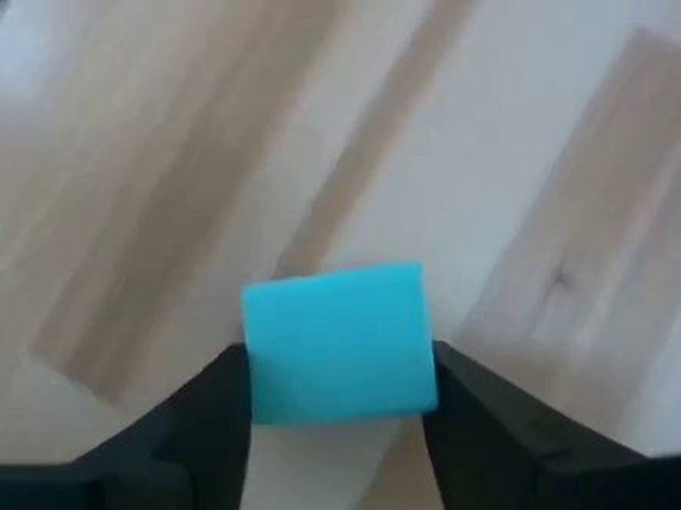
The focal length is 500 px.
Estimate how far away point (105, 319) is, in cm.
13.0
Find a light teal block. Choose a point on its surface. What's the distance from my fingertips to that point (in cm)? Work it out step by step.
Where the fingertips would meet: pixel (333, 365), depth: about 10.9 cm
Light teal block: pixel (335, 325), depth: about 9.5 cm
Forward = object depth - fingertip depth = 9.5 - 10.9 = -1.4 cm
Right of the fingertips: about -0.1 cm
Down from the fingertips: about -1.0 cm
Total distance = sqrt(forward^2 + right^2 + down^2) = sqrt((-1.4)^2 + (-0.1)^2 + (-1.0)^2) = 1.7 cm
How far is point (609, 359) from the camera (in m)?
0.113
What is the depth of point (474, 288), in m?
0.118
